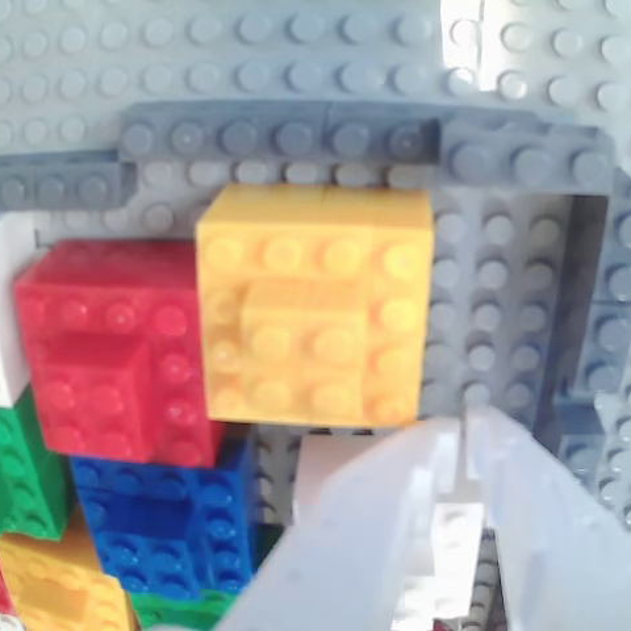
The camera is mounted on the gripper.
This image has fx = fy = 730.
Exceeds 20mm in width: the orange Lego brick at (x=314, y=272)? Return JSON.
=> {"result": true}
